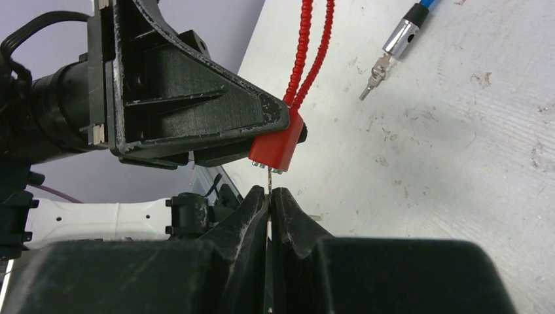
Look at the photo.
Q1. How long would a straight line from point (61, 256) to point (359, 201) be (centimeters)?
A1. 36.8 cm

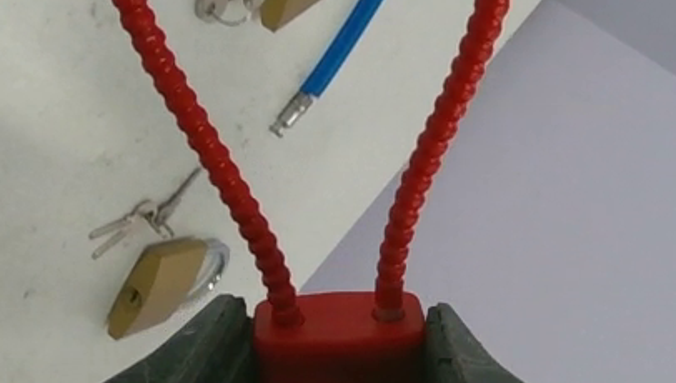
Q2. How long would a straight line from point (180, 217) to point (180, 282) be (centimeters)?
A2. 4.6 cm

